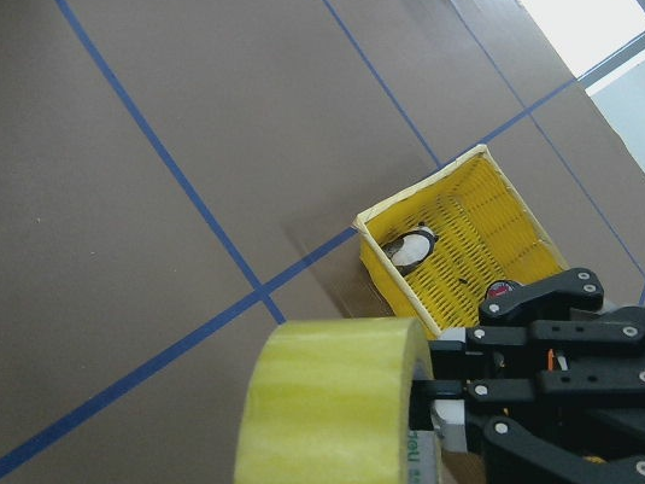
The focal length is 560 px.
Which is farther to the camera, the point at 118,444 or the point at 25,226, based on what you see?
the point at 25,226

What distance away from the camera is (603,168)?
120.2 centimetres

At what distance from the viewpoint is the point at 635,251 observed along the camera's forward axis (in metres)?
1.11

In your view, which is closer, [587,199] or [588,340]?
[588,340]

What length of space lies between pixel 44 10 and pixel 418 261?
430 mm

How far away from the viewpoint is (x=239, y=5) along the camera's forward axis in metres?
0.67

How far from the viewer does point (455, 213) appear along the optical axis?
0.74 metres

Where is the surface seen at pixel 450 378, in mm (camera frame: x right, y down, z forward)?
(55, 59, 243)

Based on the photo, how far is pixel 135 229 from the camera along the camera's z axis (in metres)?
0.45

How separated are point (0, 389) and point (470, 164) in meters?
0.56

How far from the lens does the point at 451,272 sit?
0.69 metres

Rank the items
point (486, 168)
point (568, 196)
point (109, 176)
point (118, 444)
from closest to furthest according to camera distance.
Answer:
point (118, 444), point (109, 176), point (486, 168), point (568, 196)

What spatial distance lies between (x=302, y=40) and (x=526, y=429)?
2.019 ft

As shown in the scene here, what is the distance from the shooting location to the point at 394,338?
0.642ft

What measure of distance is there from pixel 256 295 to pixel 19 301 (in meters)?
0.19

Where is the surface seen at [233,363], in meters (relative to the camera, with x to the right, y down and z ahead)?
(-0.072, 0.099, 0.455)

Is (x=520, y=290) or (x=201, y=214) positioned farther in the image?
(x=201, y=214)

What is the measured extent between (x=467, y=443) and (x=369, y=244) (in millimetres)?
329

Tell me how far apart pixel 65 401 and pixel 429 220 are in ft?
1.54

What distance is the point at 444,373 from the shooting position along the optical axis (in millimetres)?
243

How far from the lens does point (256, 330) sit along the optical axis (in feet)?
1.59

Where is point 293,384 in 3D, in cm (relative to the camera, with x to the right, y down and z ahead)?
(-1.0, 4.7, 18.6)

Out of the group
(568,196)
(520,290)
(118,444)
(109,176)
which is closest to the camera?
(520,290)
